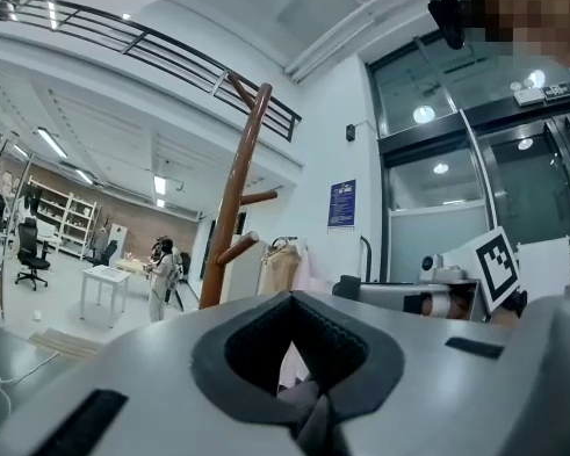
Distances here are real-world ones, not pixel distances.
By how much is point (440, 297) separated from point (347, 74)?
310.6 cm

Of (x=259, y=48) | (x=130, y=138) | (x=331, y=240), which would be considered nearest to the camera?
(x=331, y=240)

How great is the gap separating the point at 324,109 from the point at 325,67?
3.912 feet

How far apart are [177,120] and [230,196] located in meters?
1.82

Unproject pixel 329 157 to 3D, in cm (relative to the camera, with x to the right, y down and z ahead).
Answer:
(53.1, -84.5, 195.1)

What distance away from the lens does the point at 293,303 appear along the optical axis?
107 mm

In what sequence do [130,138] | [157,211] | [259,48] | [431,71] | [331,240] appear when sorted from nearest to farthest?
[331,240]
[431,71]
[130,138]
[259,48]
[157,211]

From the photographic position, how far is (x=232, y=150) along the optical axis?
5.906ft

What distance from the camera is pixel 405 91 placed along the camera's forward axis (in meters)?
1.62

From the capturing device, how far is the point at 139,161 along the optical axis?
2.75 m

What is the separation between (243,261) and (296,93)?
326.7 cm

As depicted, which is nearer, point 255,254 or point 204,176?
point 255,254

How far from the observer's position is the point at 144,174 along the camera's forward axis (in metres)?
3.34

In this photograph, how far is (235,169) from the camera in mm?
306

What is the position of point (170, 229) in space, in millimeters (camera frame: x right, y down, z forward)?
(-4088, 119, 5651)

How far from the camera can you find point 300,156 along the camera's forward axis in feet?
7.63

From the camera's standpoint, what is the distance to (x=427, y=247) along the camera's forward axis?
50.43 inches

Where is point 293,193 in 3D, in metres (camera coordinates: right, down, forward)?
(0.111, -0.477, 2.361)

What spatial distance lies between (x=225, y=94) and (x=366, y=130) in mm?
1906

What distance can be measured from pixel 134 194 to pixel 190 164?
3834mm

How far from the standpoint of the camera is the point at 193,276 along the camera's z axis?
19.883ft

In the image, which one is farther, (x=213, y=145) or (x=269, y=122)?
(x=269, y=122)

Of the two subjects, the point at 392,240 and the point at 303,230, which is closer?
the point at 392,240
